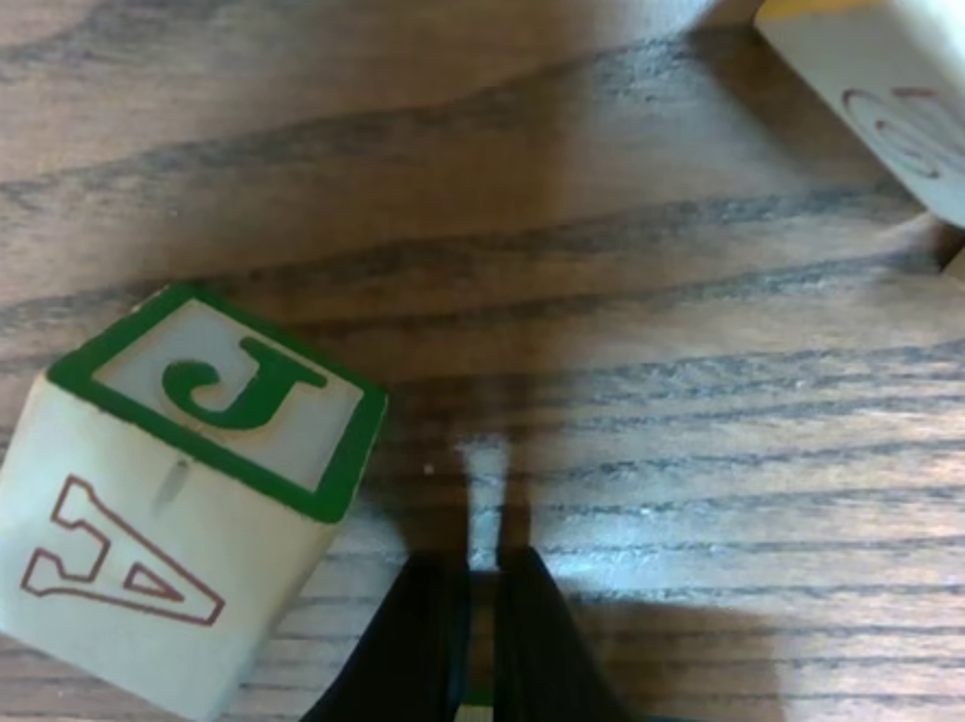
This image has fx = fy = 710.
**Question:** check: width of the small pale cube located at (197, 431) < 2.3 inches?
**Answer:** Yes

